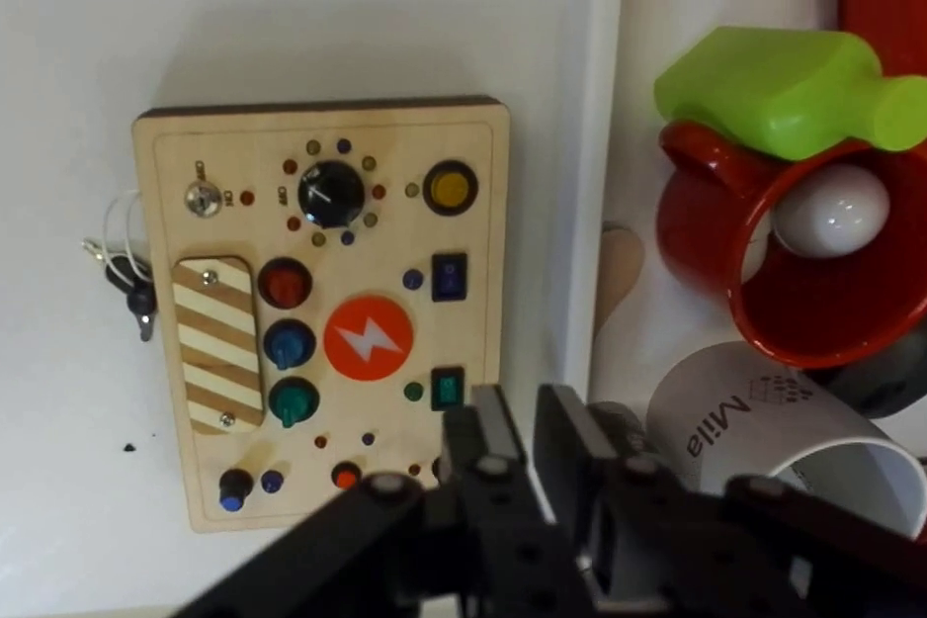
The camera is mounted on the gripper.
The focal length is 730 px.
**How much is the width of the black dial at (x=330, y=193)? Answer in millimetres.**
Best guess: 27 millimetres.

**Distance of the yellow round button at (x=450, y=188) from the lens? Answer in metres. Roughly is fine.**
Maybe 0.30 metres.

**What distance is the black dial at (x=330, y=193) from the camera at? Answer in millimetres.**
Depth: 285 millimetres.

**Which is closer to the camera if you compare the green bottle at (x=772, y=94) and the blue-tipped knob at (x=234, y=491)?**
The green bottle is closest.

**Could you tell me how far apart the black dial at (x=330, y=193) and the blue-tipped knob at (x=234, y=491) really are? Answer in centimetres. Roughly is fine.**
Looks like 14 centimetres.

